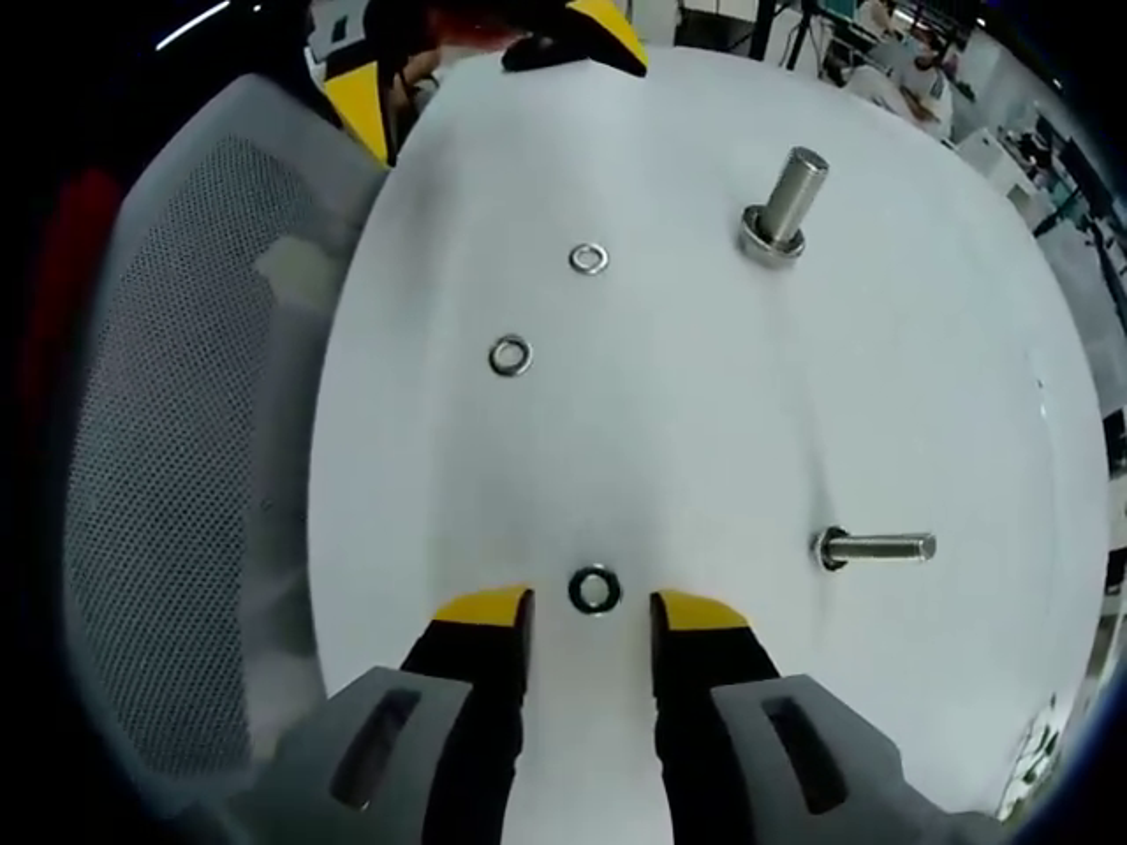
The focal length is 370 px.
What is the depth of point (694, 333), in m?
0.15
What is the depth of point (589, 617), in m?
0.13
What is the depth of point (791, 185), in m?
0.12
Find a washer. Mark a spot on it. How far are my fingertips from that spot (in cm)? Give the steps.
Where the fingertips would meet: pixel (587, 601), depth ≈ 12.5 cm
Washer: pixel (594, 590), depth ≈ 12.8 cm
Ahead = object depth − fingertip depth = 12.8 − 12.5 = 0.3 cm
Right of the fingertips ≈ 0.2 cm
Down from the fingertips ≈ -0.3 cm
Straight-line distance = √(ahead² + right² + down²) = √(0.3² + 0.2² + (-0.3)²) = 0.5 cm
